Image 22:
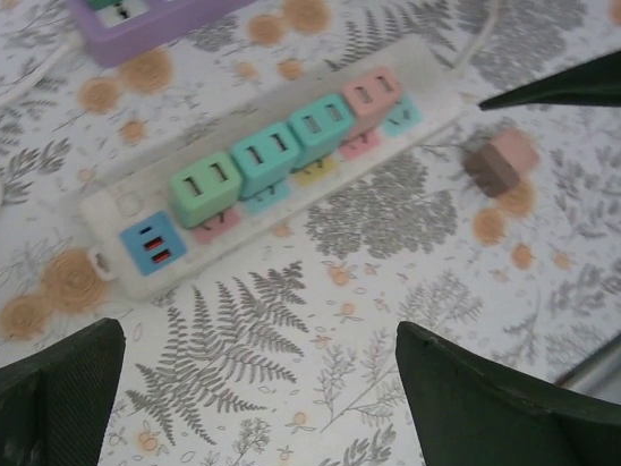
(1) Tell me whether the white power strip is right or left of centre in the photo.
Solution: right
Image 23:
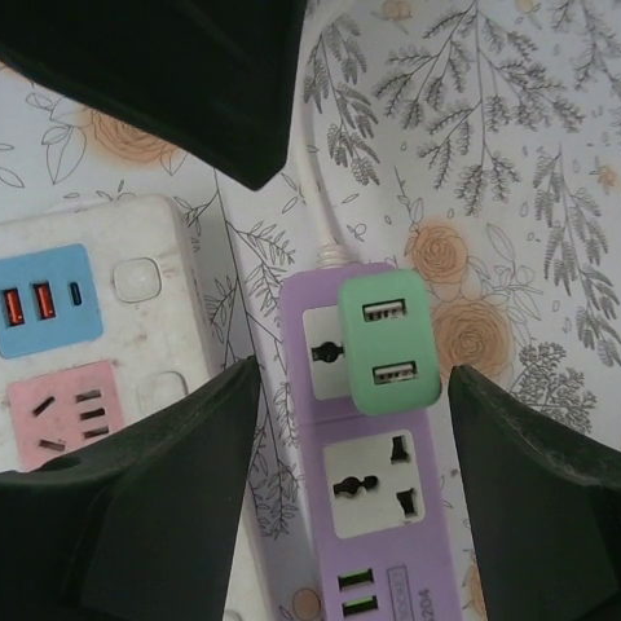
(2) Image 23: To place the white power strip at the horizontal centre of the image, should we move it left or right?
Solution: right
